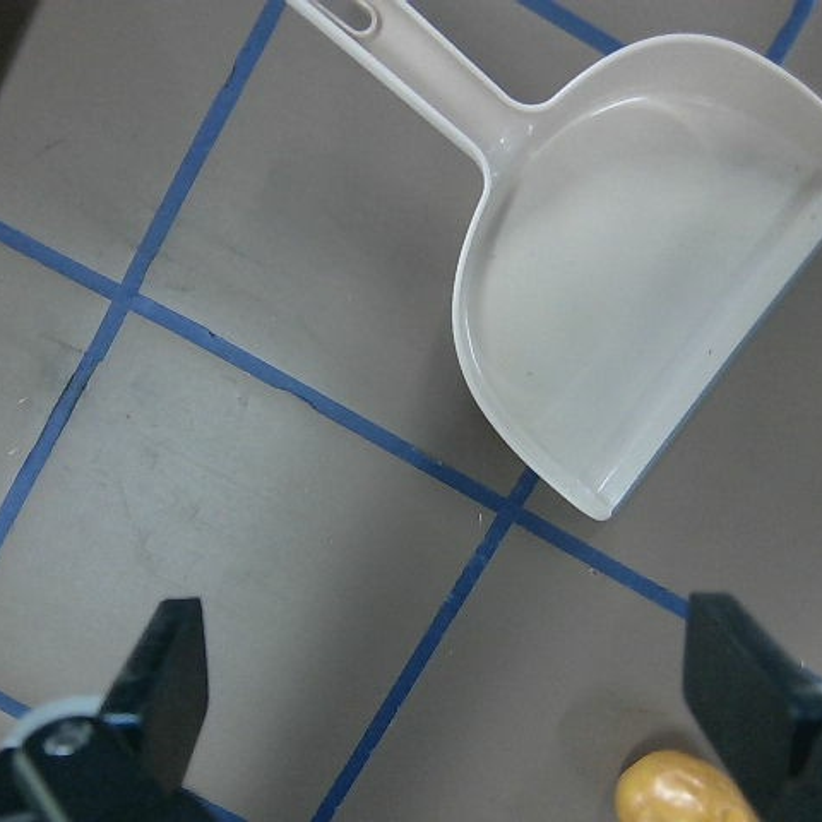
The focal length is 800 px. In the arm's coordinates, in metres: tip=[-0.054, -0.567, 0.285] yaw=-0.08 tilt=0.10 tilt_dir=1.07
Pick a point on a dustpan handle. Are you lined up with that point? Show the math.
Dustpan handle: at (401, 50)
Where the gripper would land: (398, 422)
Error right in the picture ≈ 0.003 m
Error up in the picture ≈ 0.177 m
Picture right, in the arm's axes = (cos(yaw), sin(yaw)) = (cos(-0.08), sin(-0.08)) = (0.997, -0.080)
Picture up, in the arm's axes = (-sin(yaw), cos(yaw)) = (0.080, 0.997)
Move = error right × picture right + error up × picture up = 0.003 × (0.997, -0.080) + 0.177 × (0.080, 0.997) = (0.017, 0.176) m
Target = tip + move = (-0.054, -0.567) + (0.017, 0.176) = (-0.037, -0.391) m
Distance to move = √(0.017² + 0.176²) = 0.177 m
Lined up (within 0.02 m)? 0.177 ≥ 0.02, so no
